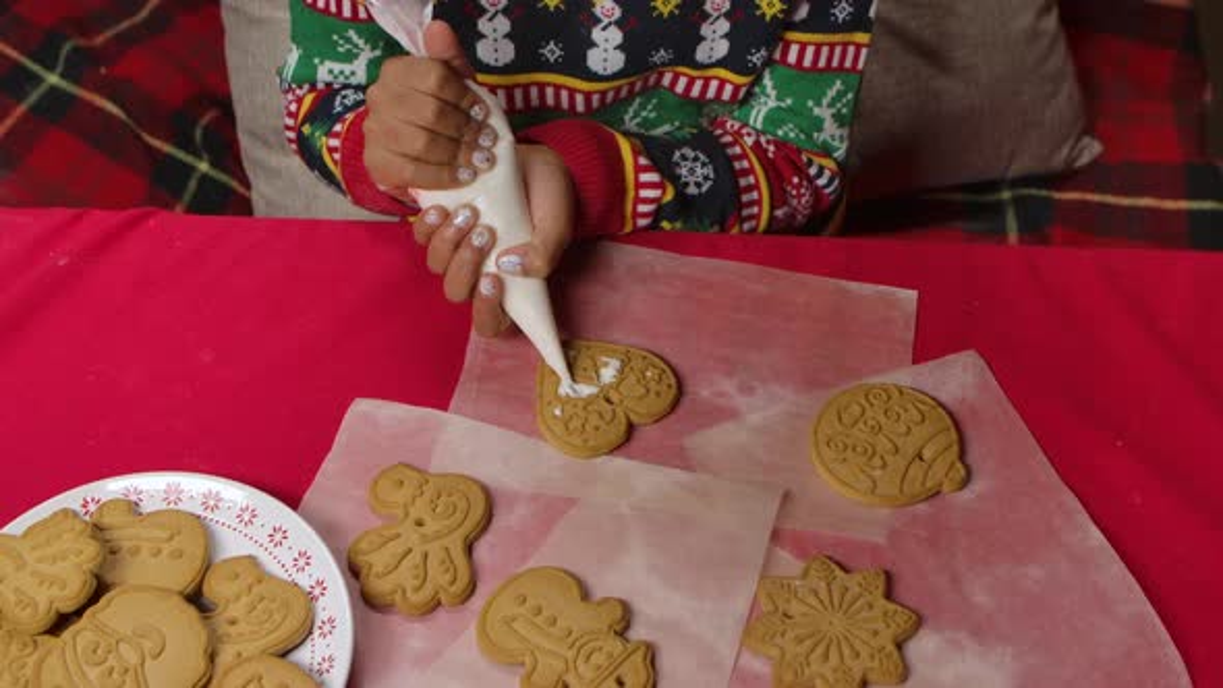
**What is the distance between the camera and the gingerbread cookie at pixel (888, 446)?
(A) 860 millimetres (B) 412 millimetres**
(A)

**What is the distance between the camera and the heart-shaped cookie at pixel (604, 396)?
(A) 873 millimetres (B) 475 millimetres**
(A)

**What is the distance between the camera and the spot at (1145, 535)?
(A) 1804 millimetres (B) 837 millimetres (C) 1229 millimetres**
(B)

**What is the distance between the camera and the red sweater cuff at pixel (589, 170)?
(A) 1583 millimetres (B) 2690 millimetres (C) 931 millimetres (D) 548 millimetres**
(C)

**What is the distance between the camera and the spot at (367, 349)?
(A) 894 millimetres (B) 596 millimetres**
(A)

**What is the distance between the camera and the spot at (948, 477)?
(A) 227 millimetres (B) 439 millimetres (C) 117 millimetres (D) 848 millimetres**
(D)

